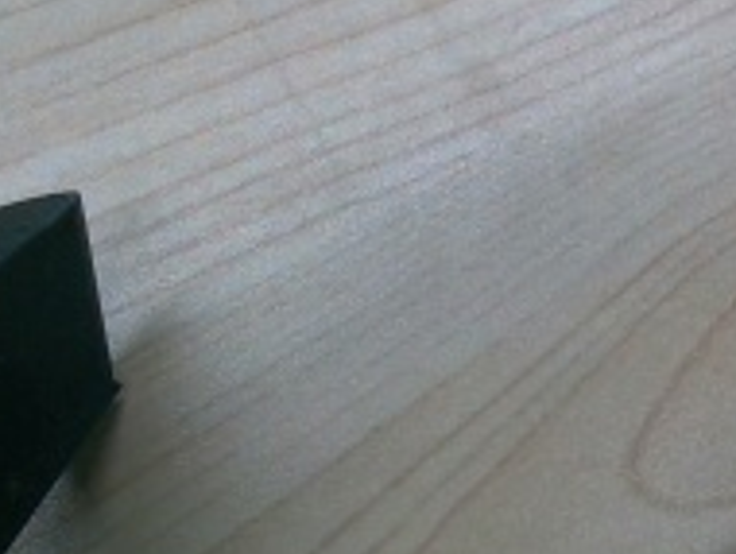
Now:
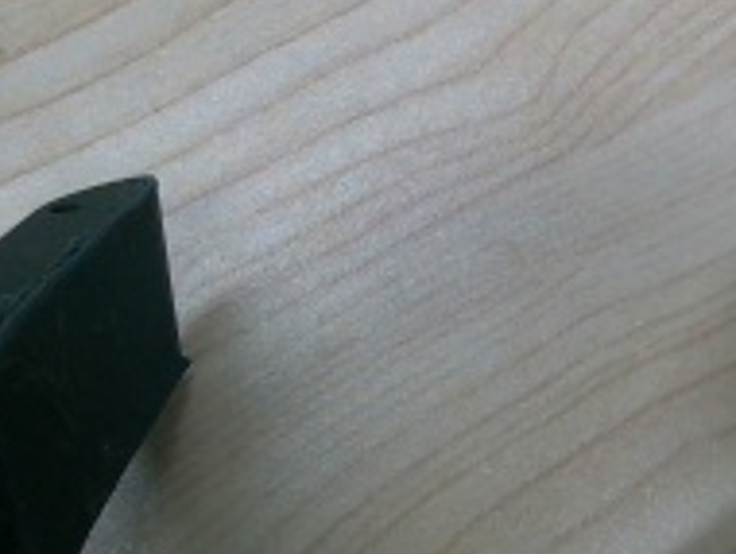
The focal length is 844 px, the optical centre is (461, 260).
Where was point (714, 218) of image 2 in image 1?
out of view
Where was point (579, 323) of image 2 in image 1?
out of view
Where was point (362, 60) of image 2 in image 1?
out of view
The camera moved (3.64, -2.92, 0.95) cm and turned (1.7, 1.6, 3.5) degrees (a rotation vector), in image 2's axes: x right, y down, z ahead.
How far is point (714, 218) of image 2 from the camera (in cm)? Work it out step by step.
Same point in image 1: out of view, so can't triangulate
Estimated depth ≈ 11.2 cm
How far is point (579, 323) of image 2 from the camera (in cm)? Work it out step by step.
Same point in image 1: out of view, so can't triangulate
Estimated depth ≈ 10.5 cm
